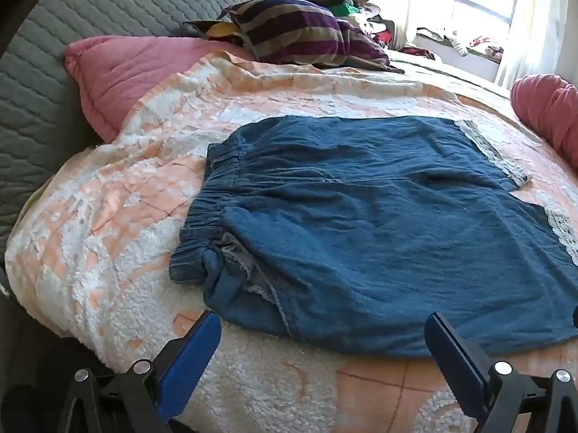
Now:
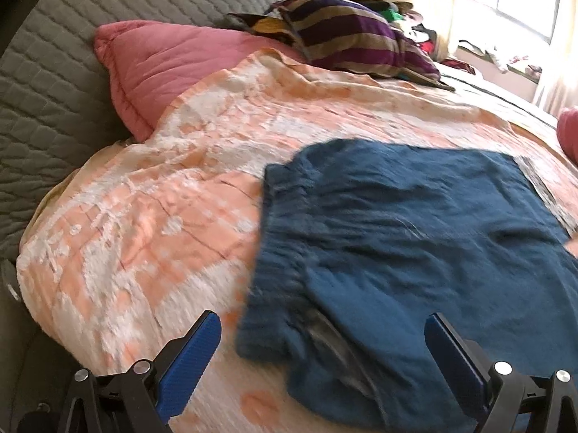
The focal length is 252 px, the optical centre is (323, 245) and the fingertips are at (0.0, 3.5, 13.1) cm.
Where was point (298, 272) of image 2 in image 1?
[219, 211]
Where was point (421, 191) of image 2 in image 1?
[344, 150]
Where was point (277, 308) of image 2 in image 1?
[200, 237]
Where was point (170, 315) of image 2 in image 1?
[125, 261]
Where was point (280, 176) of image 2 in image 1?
[219, 152]
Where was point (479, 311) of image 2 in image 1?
[394, 237]
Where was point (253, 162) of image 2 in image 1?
[200, 146]
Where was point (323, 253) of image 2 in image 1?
[242, 198]
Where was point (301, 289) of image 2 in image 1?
[219, 221]
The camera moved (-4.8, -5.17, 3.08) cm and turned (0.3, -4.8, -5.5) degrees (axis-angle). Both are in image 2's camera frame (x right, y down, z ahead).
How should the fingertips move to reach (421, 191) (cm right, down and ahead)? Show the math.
Same point in image 1: (344, 150)
Lens distortion: too large to triangulate
Depth ≈ 26.5 cm
Right of the camera ≈ 11.1 cm
Down from the camera ≈ -6.1 cm
From the fingertips = (right, down, depth) − fingertips = (11.1, -6.1, 26.5) − (0.0, 3.5, 13.1) = (11.1, -9.6, 13.4) cm
Would closing now pinch that exact spot? no
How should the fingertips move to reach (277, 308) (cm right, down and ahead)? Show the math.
Same point in image 1: (200, 237)
Lens distortion: small
Without the rotation = (200, 237) rotated by (-0.3, 4.8, 5.5) degrees = (226, 228)
Shift in y = 228 − 308 = -80 px
Pixels from centre = 228 − 245 = -17 px
Depth = (focal length × move down − pixels from centre × move ahead) / shift = (252 × (-5.17) − (-17) × 3.08) / (-80) = (-1302.84 − (-52.36)) / (-80) = -1250.48 / (-80) = 15.6 cm
Right of the camera ≈ -2.9 cm
Down from the camera ≈ 4.1 cm
From the fingertips = (right, down, depth) − fingertips = (-2.9, 4.1, 15.6) − (0.0, 3.5, 13.1) = (-2.9, 0.6, 2.5) cm
Would closing now pinch that exact spot? no
